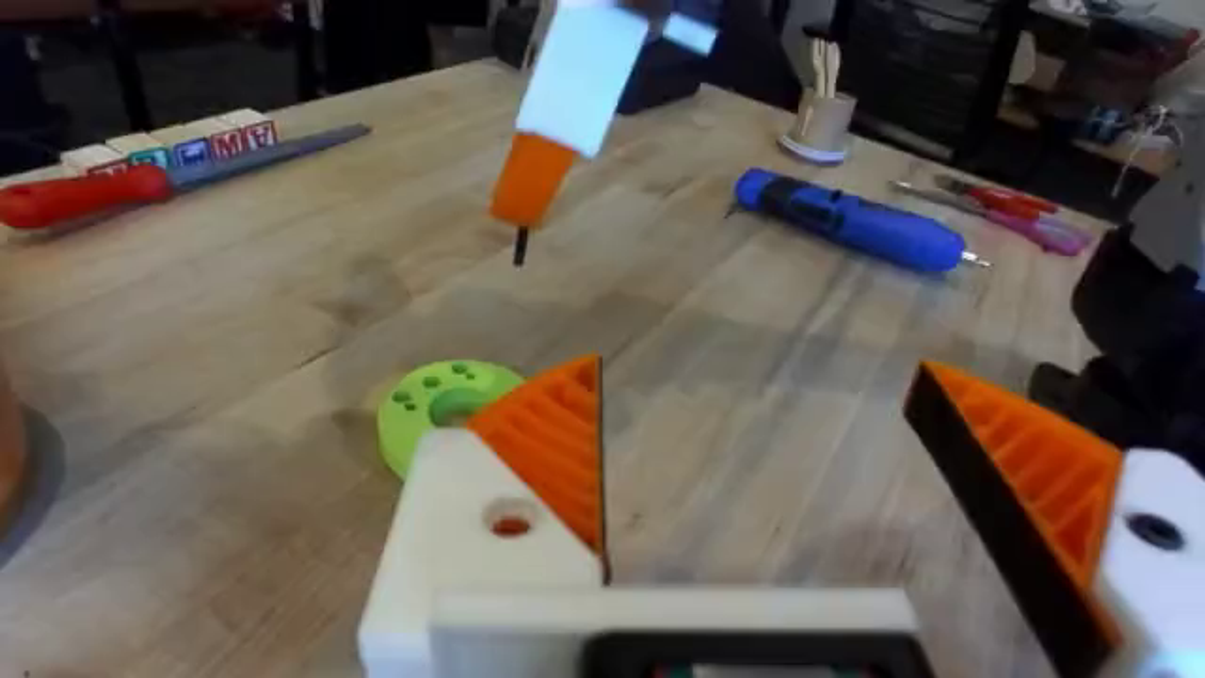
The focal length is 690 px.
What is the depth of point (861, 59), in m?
1.70
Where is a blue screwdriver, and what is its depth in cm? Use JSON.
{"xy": [885, 232], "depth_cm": 60.1}
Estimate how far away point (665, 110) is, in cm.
85.2
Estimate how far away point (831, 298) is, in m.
0.56
